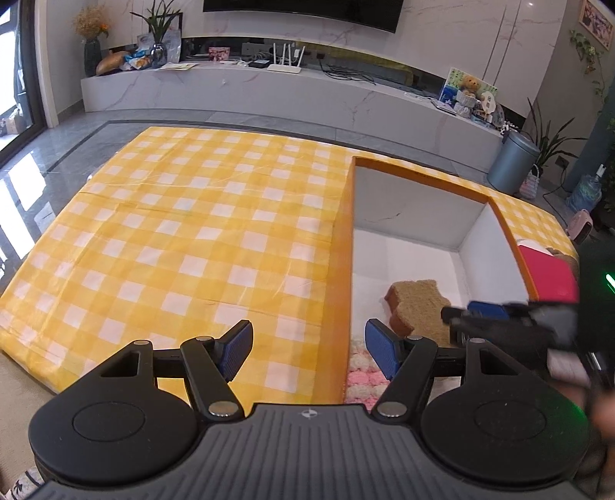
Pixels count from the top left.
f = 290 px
Compute the depth of the spot at pixel (529, 176) in camera coordinates.
Answer:
approximately 1.48 m
Report the depth value at the spot at pixel (467, 63).
Answer:
approximately 1.36 m
Tell me the distance from the viewpoint to the spot at pixel (266, 247).
Answer:
approximately 0.37 m
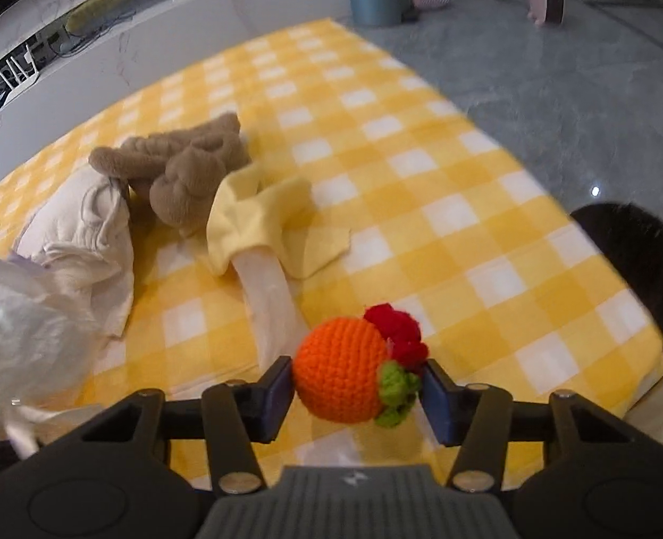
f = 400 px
Compute the depth of the spot at pixel (295, 36) in camera coordinates.
Answer:
approximately 0.46 m
Report the depth value at the spot at pixel (652, 306).
Answer:
approximately 0.41 m
Tell me the distance from the viewpoint to the spot at pixel (103, 302).
Answer:
approximately 0.23 m
